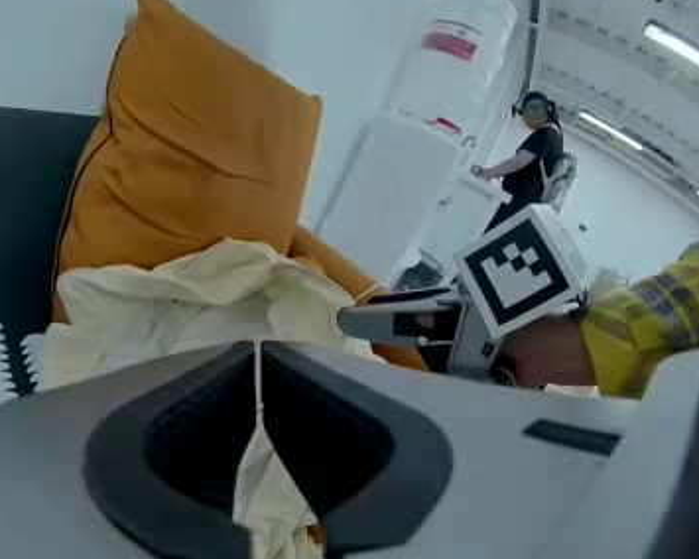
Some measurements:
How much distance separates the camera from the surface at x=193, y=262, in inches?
12
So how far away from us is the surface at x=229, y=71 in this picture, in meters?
0.29
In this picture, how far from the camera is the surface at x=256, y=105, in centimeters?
35
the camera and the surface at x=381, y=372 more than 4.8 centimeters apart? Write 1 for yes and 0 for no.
1
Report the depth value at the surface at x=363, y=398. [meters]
0.08
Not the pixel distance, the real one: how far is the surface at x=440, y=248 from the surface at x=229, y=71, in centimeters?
171
